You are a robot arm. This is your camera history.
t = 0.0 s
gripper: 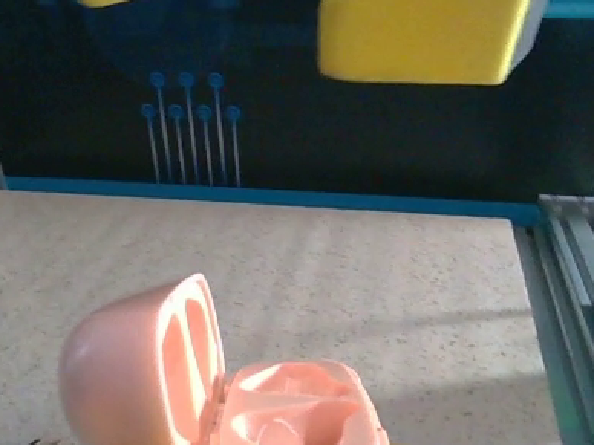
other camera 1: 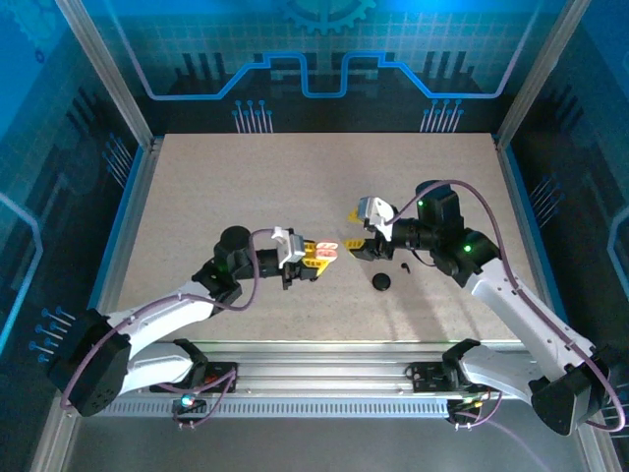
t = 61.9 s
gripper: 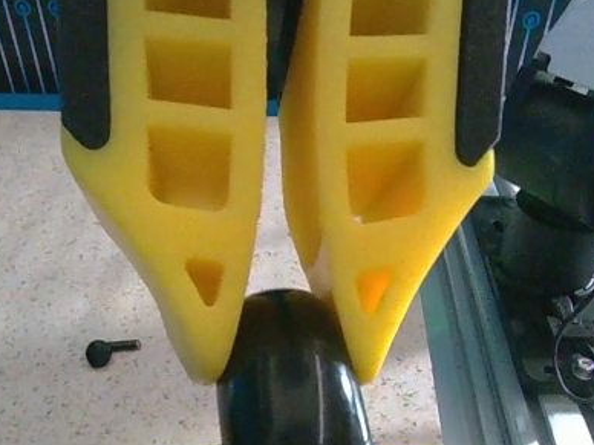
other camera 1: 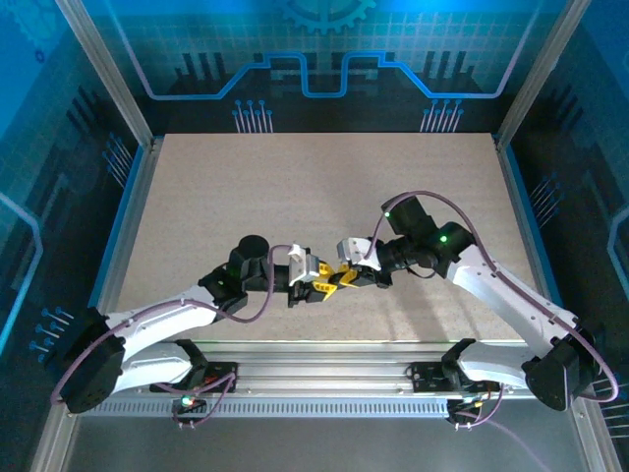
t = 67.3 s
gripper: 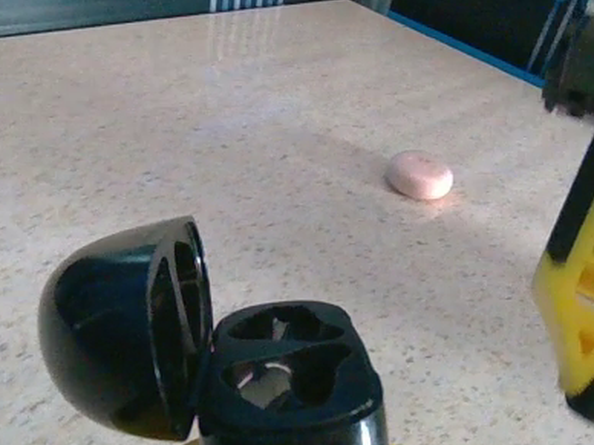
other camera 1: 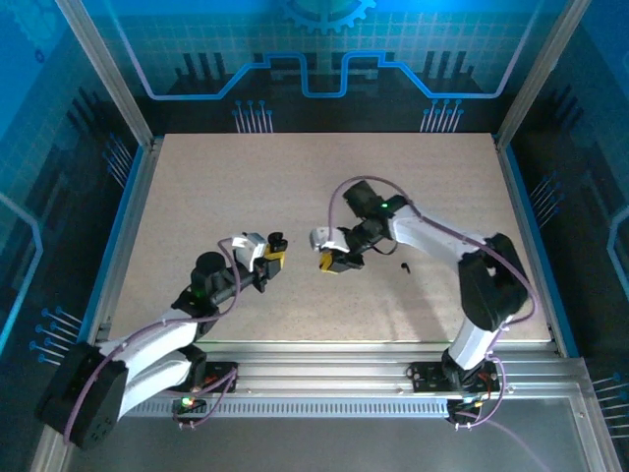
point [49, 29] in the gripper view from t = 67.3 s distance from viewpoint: 59 cm
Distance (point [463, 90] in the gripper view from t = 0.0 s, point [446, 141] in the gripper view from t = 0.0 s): 6 cm
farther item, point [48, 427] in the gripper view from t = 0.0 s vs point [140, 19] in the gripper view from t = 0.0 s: point [140, 19] in the gripper view from t = 0.0 s
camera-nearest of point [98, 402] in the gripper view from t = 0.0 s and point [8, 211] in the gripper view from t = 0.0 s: point [98, 402] in the gripper view from t = 0.0 s
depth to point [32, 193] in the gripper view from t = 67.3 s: 37 cm
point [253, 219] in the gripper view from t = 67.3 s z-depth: 39 cm
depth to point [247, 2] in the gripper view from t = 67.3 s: 75 cm
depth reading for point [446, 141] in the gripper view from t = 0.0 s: 69 cm
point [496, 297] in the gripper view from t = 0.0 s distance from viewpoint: 52 cm
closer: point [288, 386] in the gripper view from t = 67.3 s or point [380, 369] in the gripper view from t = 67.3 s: point [288, 386] in the gripper view from t = 67.3 s
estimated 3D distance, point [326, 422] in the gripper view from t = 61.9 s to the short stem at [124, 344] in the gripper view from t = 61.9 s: 32 cm
